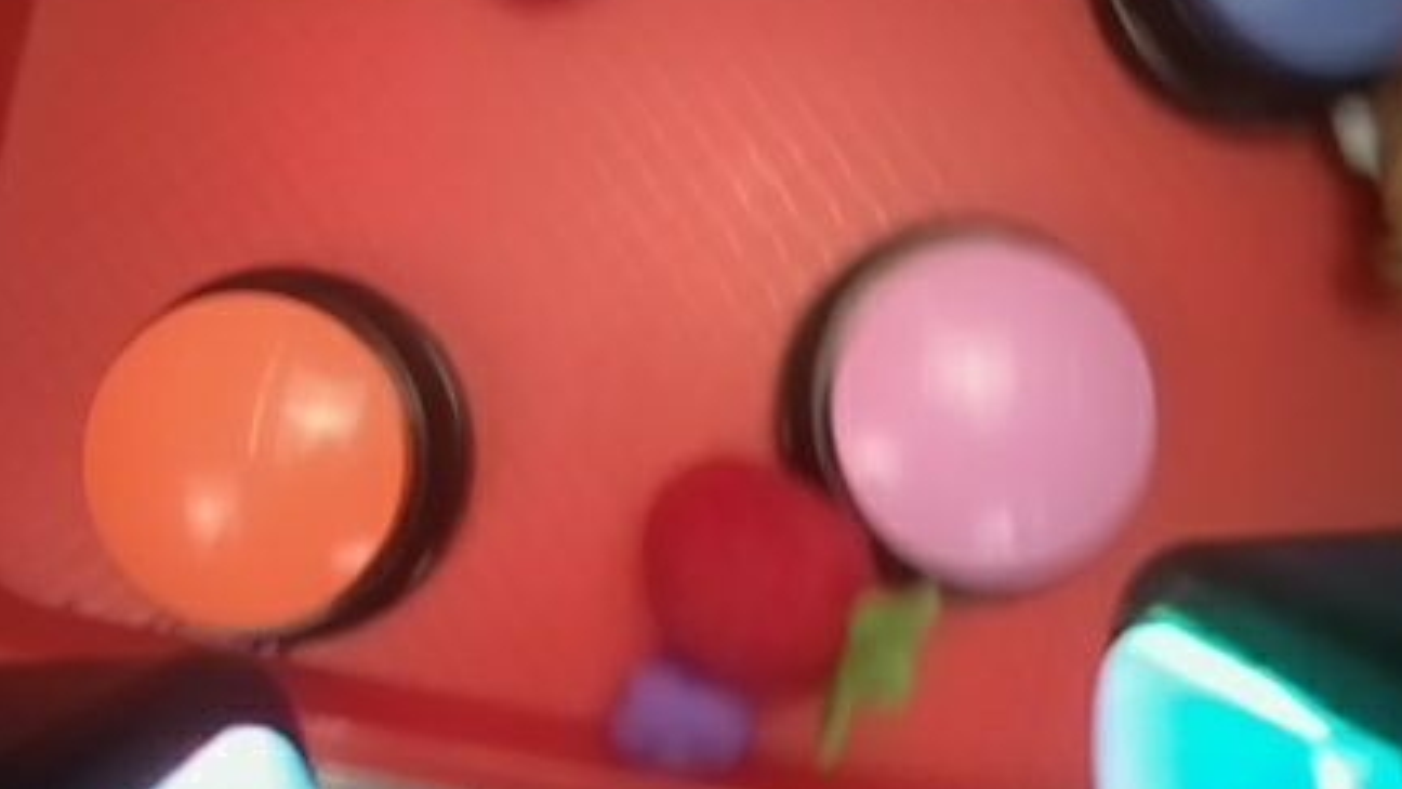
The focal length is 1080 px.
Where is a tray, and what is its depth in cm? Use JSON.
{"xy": [611, 183], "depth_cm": 26.0}
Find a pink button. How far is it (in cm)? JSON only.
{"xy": [991, 388], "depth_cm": 22.7}
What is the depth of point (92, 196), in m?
0.26
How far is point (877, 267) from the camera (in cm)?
23.9
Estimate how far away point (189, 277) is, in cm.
25.4
